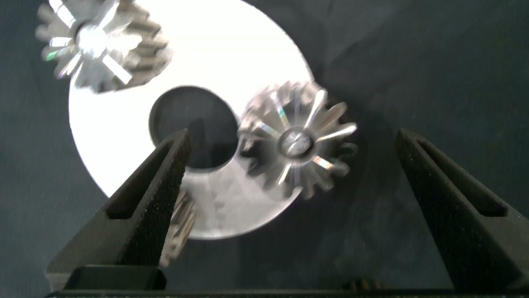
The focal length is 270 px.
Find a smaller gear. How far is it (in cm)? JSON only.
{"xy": [293, 133], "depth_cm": 10.8}
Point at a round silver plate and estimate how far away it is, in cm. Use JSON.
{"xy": [234, 53], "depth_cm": 13.4}
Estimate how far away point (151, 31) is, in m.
0.128
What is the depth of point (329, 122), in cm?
10.8
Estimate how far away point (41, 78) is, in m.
0.149
